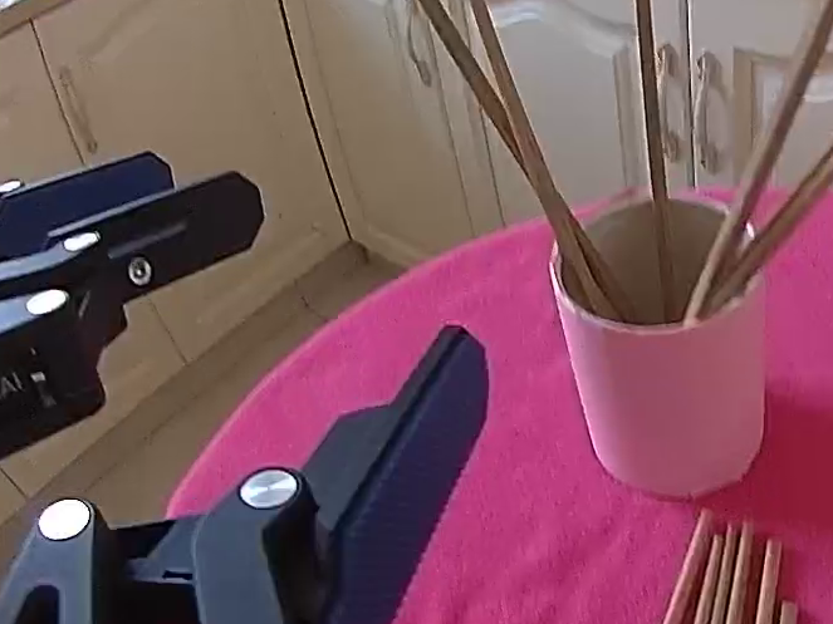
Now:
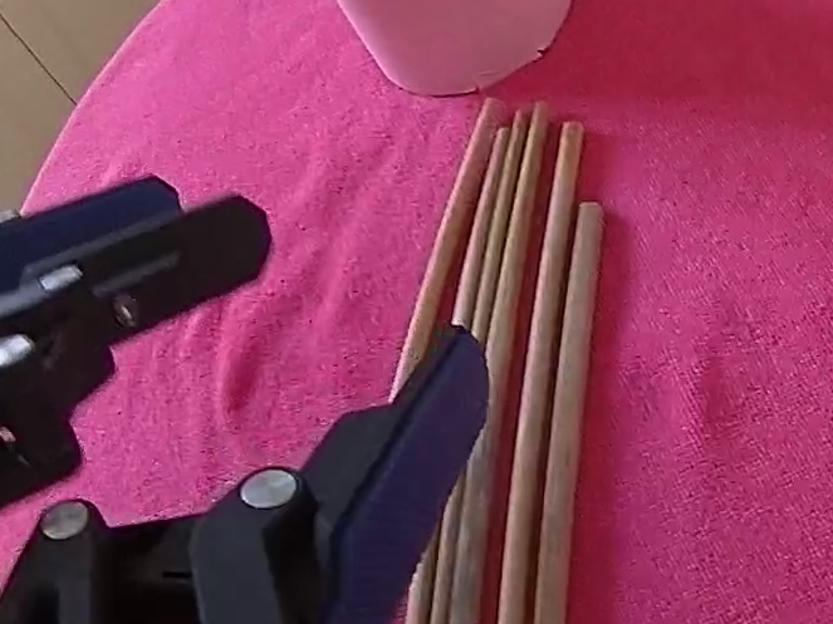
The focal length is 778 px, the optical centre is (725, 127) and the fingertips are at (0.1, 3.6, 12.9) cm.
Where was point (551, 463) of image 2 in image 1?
out of view
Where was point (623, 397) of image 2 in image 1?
out of view
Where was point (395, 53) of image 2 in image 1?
[621, 451]
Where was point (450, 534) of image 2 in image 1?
out of view
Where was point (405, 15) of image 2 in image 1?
[633, 420]
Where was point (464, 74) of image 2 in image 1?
[680, 482]
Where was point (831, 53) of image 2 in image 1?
out of view
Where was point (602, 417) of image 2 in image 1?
out of view
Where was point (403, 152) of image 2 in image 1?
[628, 538]
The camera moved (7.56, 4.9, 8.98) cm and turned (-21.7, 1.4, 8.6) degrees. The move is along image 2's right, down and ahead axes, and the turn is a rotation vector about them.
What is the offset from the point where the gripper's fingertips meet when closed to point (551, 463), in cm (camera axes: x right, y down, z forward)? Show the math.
Match in image 1: out of view, so can't triangulate
Depth by eye ≈ 17.2 cm
Right of the camera ≈ -4.2 cm
Down from the camera ≈ 8.1 cm
From the fingertips = (right, down, depth) - fingertips = (-4.2, 8.1, 17.2) - (0.1, 3.6, 12.9) = (-4.3, 4.5, 4.3) cm
Is that point where the fingertips would close? no
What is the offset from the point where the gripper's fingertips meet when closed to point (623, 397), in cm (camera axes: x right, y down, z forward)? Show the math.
Match in image 1: out of view, so can't triangulate
Depth by eye ≈ 18.6 cm
Right of the camera ≈ -2.6 cm
Down from the camera ≈ 6.8 cm
From the fingertips = (right, down, depth) - fingertips = (-2.6, 6.8, 18.6) - (0.1, 3.6, 12.9) = (-2.7, 3.2, 5.7) cm
Is that point where the fingertips would close? no
